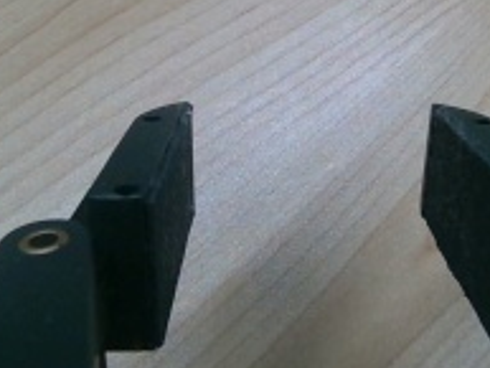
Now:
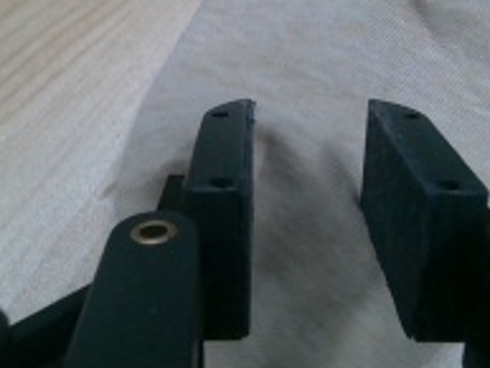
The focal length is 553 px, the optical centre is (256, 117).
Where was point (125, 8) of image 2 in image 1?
out of view
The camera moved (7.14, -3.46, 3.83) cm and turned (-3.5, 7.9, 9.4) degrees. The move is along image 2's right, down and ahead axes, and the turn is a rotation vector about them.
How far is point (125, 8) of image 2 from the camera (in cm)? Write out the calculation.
In image 1: out of view, so can't triangulate
Estimated depth ≈ 14.4 cm
